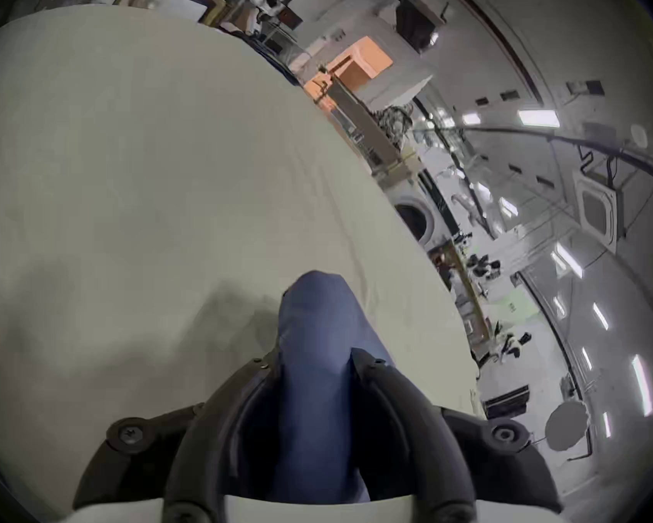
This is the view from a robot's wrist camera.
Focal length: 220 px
lens-to-point (x=382, y=181) distance	159.3 cm
distance camera to point (x=250, y=304)	17.6 cm
camera depth of point (x=309, y=77)	455.0 cm
point (x=380, y=279) distance to camera	42.1 cm
depth of point (x=188, y=327)	12.6 cm
point (x=363, y=63) or point (x=446, y=379) in front	Point (x=446, y=379)
